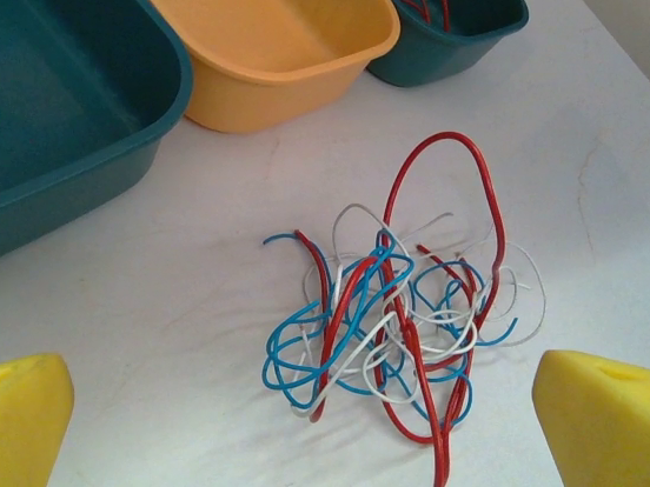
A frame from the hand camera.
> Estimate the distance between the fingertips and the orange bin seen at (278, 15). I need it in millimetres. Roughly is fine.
Approx. 322 mm
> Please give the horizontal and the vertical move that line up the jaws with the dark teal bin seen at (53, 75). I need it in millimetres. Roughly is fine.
Left by 138 mm, up by 25 mm
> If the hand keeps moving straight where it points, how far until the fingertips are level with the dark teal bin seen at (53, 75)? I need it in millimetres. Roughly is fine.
Approx. 193 mm
